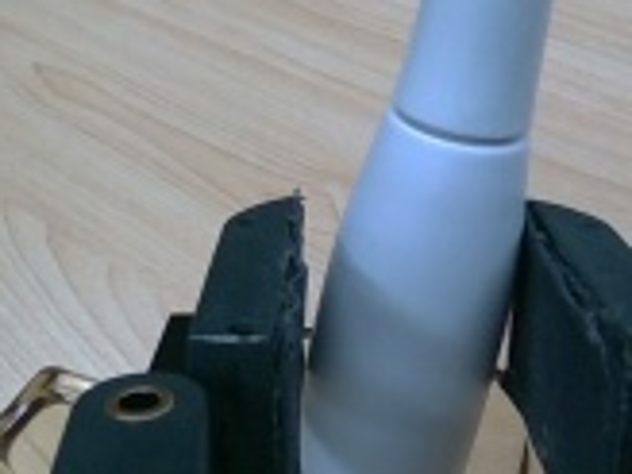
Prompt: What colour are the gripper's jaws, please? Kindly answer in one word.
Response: Black

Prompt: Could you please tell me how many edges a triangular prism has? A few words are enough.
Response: Nine edges

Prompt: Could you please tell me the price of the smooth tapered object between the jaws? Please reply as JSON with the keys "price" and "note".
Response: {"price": null, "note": "The price can't be told from the photo."}

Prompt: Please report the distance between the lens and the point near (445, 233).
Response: 0.086 metres

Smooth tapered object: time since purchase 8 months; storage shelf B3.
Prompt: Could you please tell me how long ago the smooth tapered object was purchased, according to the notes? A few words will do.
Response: 8 months ago

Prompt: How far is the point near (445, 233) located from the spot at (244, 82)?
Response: 0.239 metres

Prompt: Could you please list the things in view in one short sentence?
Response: A smooth, pale tapered object is between two dark gripper jaws, above a wood-grain surface.

